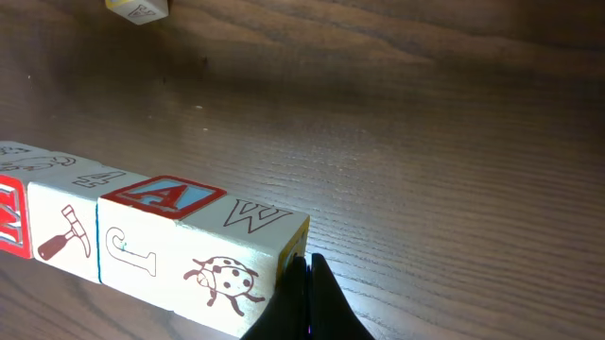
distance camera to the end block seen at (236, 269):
3 inches
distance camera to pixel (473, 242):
8 inches
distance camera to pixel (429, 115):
8 inches
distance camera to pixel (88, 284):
11 inches
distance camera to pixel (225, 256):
3 inches
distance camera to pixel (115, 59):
10 inches
